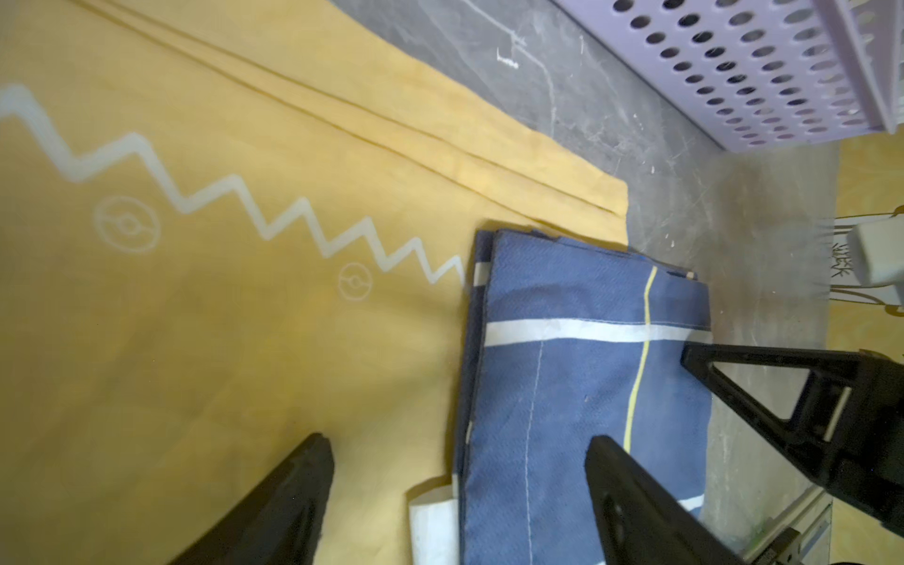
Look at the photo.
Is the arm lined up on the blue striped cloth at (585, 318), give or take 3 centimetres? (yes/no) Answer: no
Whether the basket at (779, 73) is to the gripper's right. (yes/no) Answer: yes
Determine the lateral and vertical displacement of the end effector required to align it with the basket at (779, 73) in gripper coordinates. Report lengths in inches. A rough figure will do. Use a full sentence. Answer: To center the basket at (779, 73) on the tool axis, the gripper moves 7 inches to the right and 4 inches up.
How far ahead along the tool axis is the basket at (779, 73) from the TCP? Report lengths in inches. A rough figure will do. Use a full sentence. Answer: The basket at (779, 73) lies ahead of the gripper tips, along the gripper axis, by 5 inches.
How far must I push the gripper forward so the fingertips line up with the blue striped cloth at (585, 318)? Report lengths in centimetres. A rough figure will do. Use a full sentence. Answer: Depth-wise, along the approach, the blue striped cloth at (585, 318) lies in front of the fingers by 6 centimetres.
